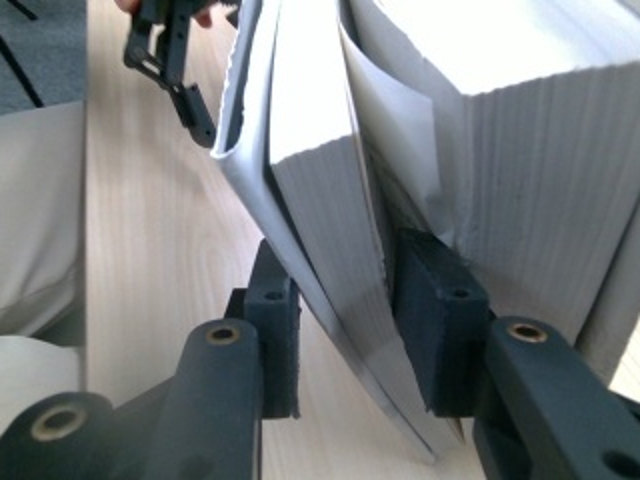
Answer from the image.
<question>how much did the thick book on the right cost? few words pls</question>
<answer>Can't tell from the photo.</answer>
<question>How far is pixel (303, 417) from where the picture was taken?</question>
<answer>22.2 centimeters</answer>
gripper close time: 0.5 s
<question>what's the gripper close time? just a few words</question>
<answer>0.5 s</answer>
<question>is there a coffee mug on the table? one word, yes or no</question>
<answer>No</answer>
<question>From pixel (367, 231), how far is the white book at (529, 131)?</question>
<answer>3.3 centimeters</answer>
<question>Let me know the depth of the white book at (529, 131).</question>
<answer>7.4 centimeters</answer>
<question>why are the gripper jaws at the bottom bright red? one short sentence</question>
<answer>They aren't red, the gripper jaws are black or dark grey.</answer>
